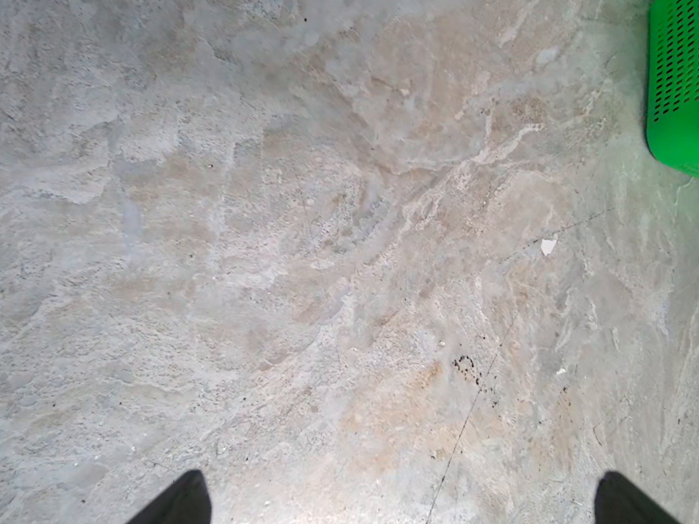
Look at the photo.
Q: Need depth of the spot at (659, 279) from the camera.
A: 0.738 m
B: 2.383 m
C: 1.326 m
D: 0.411 m
A: D
Q: Need depth of the spot at (127, 241) from the camera.
A: 0.065 m
B: 0.559 m
C: 0.273 m
D: 0.133 m
A: C
Q: Need depth of the spot at (263, 326) from the camera.
A: 0.613 m
B: 0.291 m
C: 2.710 m
D: 1.288 m
A: B
Q: Need depth of the spot at (504, 218) from the camera.
A: 0.357 m
B: 0.641 m
A: A
Q: Need depth of the spot at (166, 476) from the camera.
A: 0.269 m
B: 0.440 m
C: 0.721 m
A: A
Q: Need depth of the spot at (545, 417) from the camera.
A: 0.353 m
B: 0.746 m
A: A
Q: So how far away from us is the spot at (141, 23) in this picture?
A: 0.510 m
B: 0.284 m
A: B
Q: How far is it from the spot at (659, 279) over to the spot at (166, 476)?
A: 0.493 m
B: 0.111 m
C: 0.234 m
D: 1.037 m
A: A
